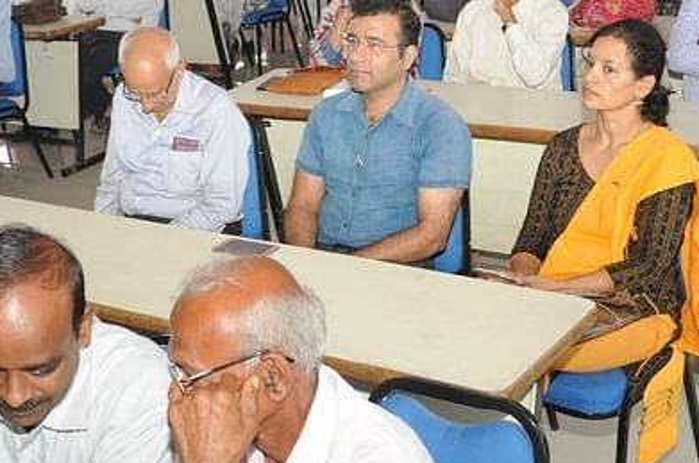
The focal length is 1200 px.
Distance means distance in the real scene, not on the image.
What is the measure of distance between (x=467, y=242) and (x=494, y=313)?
0.85 m

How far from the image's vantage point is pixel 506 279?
3052 mm

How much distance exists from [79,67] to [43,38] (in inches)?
12.5

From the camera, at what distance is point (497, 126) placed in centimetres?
407

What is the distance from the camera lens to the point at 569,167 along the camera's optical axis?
3.22m

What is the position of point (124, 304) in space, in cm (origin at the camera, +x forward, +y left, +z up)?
(276, 53, -17)

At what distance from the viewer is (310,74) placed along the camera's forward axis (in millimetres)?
4700

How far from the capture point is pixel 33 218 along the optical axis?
3.42 meters

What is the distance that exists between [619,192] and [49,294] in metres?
1.76

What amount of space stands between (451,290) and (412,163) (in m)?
0.75

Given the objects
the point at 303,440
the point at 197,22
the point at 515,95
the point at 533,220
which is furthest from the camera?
the point at 197,22

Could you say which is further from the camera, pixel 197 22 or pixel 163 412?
pixel 197 22

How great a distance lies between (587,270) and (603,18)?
249cm

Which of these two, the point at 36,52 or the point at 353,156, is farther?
the point at 36,52

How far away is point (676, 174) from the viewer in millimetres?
2987

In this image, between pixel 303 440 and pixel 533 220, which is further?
pixel 533 220

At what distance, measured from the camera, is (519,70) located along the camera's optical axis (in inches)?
189

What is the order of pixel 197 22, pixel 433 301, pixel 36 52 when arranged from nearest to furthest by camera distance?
pixel 433 301 → pixel 36 52 → pixel 197 22

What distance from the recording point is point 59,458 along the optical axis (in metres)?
1.89

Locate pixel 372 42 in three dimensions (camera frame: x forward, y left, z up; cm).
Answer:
(336, -6, 52)

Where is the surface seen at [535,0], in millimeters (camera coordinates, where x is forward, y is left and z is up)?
(4819, -725, 905)

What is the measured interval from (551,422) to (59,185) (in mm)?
3517

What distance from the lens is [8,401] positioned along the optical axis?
1.72 m
